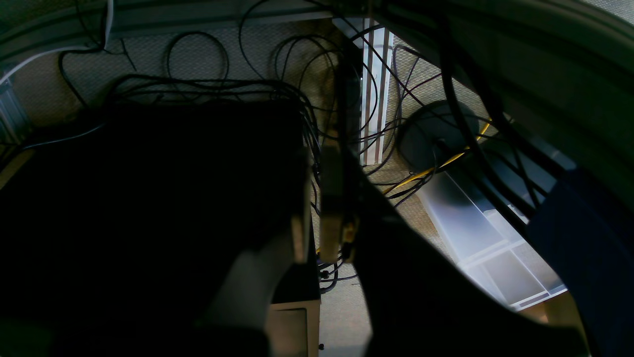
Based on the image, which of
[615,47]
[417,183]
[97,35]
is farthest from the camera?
[417,183]

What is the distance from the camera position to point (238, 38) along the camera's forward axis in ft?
1.73

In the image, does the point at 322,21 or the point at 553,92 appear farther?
the point at 322,21

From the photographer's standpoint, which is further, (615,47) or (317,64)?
(317,64)

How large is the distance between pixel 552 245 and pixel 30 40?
76.7 cm

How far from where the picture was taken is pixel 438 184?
31.89 inches

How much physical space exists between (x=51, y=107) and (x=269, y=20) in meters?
0.53

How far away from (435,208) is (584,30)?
70.9 centimetres

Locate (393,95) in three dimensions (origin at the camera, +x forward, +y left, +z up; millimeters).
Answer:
(627, -166, 201)

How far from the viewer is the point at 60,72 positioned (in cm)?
53.9

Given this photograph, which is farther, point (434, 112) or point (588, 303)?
point (434, 112)

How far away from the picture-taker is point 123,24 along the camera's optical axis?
18.19 inches

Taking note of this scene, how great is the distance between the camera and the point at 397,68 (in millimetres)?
591

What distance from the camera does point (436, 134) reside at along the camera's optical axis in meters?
0.67

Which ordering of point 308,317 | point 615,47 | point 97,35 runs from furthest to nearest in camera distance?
point 97,35 → point 308,317 → point 615,47

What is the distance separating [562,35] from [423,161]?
23.24 inches

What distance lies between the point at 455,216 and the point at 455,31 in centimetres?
62.4

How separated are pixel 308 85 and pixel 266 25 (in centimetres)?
14.2

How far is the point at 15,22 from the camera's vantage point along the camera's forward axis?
0.46 m

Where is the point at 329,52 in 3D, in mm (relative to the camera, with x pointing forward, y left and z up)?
(558, -14, 267)

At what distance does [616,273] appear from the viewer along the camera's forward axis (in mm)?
106

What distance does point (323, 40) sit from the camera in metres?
0.54

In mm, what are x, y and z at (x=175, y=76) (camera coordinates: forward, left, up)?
(564, 309, 221)
